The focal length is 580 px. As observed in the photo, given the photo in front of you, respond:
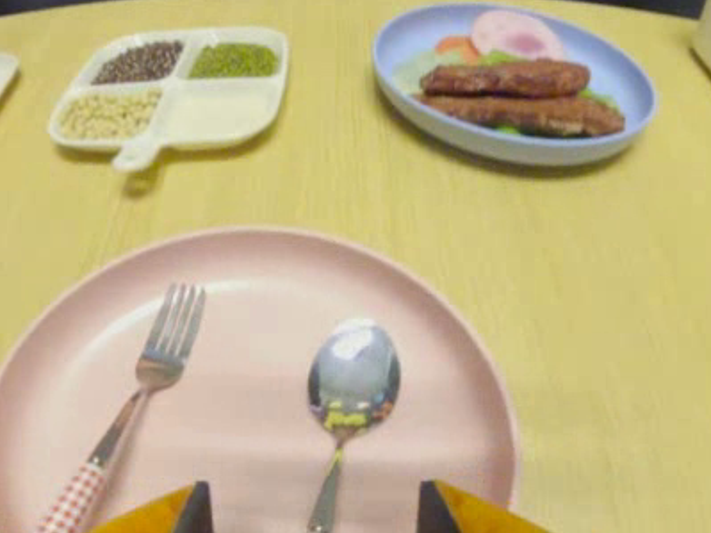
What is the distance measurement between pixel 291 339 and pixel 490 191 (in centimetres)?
16.0

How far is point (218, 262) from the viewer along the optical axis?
0.872ft

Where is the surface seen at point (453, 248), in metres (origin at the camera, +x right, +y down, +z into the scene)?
(0.051, -0.010, 0.298)

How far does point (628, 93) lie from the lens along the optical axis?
379 millimetres

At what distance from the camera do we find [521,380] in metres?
0.246

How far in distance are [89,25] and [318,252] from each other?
414mm

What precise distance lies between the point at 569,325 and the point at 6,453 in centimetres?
26.3

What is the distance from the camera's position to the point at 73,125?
1.107ft

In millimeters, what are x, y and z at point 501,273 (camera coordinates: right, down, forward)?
(75, 5, 288)

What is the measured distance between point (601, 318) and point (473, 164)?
0.450 ft

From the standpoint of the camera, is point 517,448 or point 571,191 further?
point 571,191

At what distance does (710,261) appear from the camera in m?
0.296

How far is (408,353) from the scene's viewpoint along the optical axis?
24.3 cm

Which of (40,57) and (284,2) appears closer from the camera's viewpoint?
(40,57)

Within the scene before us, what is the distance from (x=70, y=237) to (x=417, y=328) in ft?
0.650

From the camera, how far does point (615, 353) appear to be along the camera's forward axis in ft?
0.839

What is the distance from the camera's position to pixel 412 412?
0.228m

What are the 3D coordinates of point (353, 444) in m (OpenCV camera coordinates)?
(0.000, 0.081, 0.219)

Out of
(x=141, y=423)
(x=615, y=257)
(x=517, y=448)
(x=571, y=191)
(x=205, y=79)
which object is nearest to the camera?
(x=517, y=448)

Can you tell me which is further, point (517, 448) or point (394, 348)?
point (394, 348)

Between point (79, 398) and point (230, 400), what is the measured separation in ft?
0.222

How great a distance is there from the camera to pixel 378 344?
244 millimetres

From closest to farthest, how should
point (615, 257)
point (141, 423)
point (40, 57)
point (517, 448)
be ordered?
point (517, 448), point (141, 423), point (615, 257), point (40, 57)
